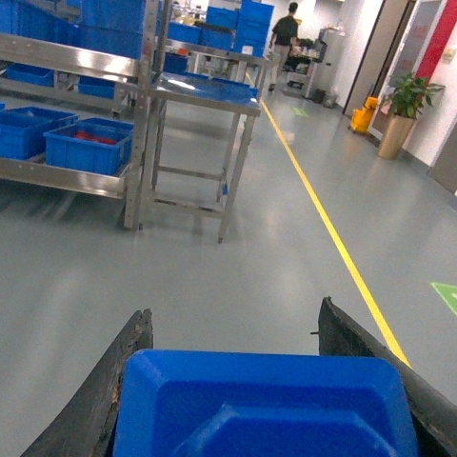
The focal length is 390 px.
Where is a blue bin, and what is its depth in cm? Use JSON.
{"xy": [189, 404], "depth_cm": 6.1}
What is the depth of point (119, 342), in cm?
8.3
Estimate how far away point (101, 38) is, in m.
2.00
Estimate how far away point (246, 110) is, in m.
1.85
